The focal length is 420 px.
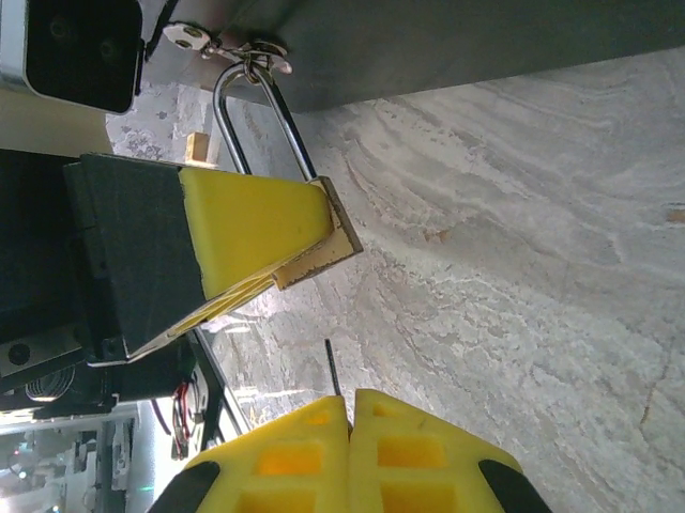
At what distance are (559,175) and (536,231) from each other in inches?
0.61

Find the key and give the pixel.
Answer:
[333,369]

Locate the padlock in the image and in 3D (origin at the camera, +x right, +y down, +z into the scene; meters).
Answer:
(324, 254), at (-0.006, -0.001, 0.124)

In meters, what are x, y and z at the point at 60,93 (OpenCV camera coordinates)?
(-0.090, -0.052, 0.131)

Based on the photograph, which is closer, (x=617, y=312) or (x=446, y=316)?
(x=617, y=312)

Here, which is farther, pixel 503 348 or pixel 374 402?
pixel 503 348

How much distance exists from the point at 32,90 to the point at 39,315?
6.7 centimetres

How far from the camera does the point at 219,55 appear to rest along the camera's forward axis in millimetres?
138

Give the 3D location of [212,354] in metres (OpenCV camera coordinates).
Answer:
(-0.117, 0.087, 0.370)

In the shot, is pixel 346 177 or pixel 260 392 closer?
pixel 346 177

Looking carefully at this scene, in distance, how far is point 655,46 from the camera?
90 millimetres

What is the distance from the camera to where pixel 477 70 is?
12.4cm

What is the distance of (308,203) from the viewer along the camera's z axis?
0.117 m

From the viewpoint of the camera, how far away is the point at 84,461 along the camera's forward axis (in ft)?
3.720

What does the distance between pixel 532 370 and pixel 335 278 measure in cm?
10.6

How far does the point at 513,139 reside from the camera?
0.121 metres

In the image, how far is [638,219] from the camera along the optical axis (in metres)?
0.093

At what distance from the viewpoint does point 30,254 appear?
4.58 inches

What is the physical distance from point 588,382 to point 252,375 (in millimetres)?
228
